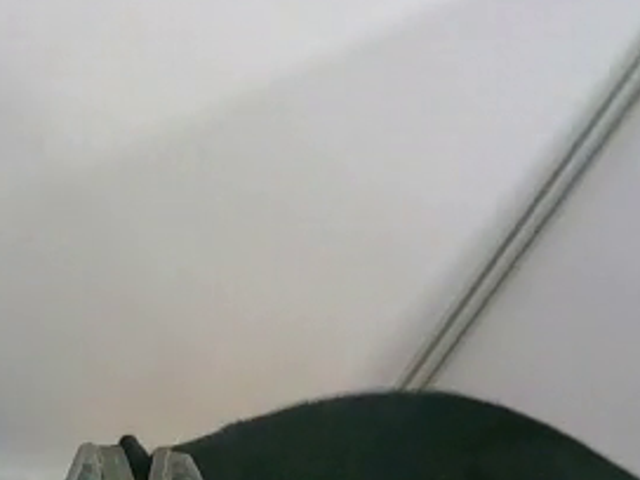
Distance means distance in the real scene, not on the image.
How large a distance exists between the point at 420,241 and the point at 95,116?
437 millimetres

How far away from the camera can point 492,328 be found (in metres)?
1.155

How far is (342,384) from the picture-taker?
46.59 inches

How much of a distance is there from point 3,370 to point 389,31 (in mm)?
498

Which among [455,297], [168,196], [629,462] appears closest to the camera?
[168,196]

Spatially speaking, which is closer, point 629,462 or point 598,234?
point 629,462

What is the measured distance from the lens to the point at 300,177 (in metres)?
0.952

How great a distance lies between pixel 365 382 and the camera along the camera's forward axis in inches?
47.40

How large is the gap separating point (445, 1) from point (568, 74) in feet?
0.640

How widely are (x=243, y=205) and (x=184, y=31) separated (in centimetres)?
20.1

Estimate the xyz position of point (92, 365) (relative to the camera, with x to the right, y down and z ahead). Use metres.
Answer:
(-0.241, 0.133, 0.957)

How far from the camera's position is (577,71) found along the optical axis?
41.05 inches

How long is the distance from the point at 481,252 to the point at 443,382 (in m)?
0.172

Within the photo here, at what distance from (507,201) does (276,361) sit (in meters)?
0.320

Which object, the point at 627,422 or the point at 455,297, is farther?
the point at 455,297

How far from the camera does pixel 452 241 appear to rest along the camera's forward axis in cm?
111.7

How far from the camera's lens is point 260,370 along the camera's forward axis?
1.089 meters

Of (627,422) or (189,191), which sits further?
(627,422)

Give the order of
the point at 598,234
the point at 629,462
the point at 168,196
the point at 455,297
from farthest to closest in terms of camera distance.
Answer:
the point at 455,297, the point at 598,234, the point at 629,462, the point at 168,196

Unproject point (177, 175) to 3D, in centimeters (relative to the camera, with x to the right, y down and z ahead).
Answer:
(-13.5, -6.1, 87.6)

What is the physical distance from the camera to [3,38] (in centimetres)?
71.8

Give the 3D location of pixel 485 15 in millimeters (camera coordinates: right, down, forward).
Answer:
(152, -210, 944)

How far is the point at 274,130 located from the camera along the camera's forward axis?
901 millimetres
